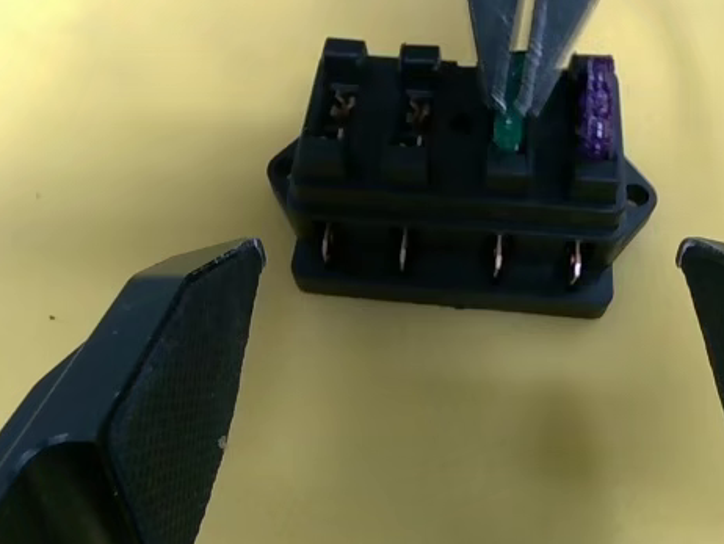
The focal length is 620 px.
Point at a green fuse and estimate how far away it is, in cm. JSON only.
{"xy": [508, 127], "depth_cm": 10.2}
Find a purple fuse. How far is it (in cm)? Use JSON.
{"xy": [594, 130], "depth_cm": 10.3}
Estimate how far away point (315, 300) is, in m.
0.125
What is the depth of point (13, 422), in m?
0.058
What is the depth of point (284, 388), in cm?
11.5
